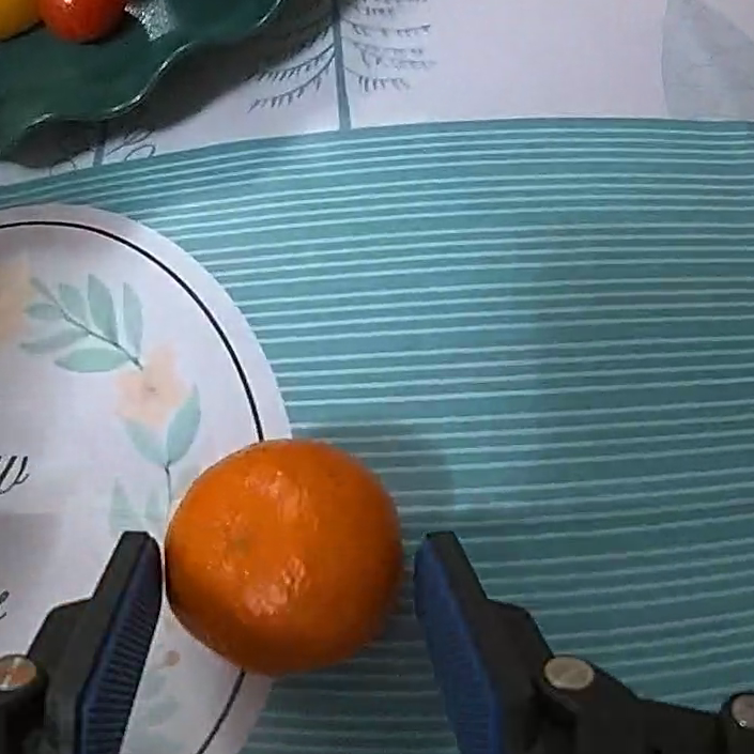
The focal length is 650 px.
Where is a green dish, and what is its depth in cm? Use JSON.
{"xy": [26, 82], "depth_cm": 21.5}
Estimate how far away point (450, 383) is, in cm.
14.8
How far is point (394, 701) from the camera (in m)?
0.126
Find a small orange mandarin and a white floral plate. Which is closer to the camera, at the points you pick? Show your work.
Small orange mandarin: at (281, 540), depth ≈ 10.7 cm
White floral plate: at (49, 367), depth ≈ 17.3 cm
Comparison: 10.7 < 17.3
Closer: small orange mandarin
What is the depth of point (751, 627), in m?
0.112
